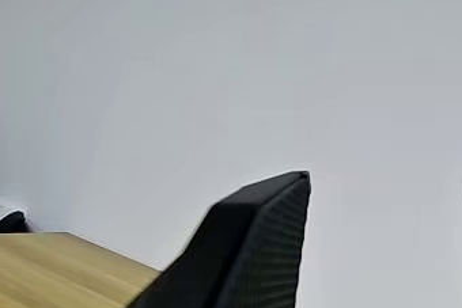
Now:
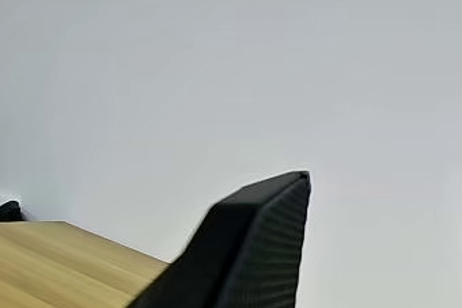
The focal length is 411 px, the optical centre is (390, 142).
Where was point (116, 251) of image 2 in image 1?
[118, 263]
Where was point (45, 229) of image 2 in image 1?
[48, 241]
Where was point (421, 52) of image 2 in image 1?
[424, 64]
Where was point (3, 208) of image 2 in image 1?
[8, 218]
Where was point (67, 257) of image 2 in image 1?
[68, 269]
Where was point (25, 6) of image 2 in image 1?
[31, 17]
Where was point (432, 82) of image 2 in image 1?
[435, 94]
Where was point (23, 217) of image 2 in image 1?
[28, 228]
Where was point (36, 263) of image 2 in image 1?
[37, 276]
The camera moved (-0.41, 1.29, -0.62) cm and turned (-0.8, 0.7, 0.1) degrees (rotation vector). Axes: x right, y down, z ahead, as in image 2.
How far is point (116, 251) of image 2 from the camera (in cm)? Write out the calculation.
Match in image 1: (118, 263)
Lens distortion: small
Without the rotation = (118, 263) rotated by (0.8, -0.7, -0.1) degrees = (112, 258)
Shift in y = 258 - 251 = 7 px, too small to triangulate
Estimated depth ≈ 87.1 cm
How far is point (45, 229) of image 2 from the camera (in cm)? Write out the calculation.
Match in image 1: (48, 241)
Lens distortion: small
Without the rotation = (48, 241) rotated by (0.8, -0.7, -0.1) degrees = (41, 237)
Shift in y = 237 - 229 = 8 px, too small to triangulate
Estimated depth ≈ 88.2 cm
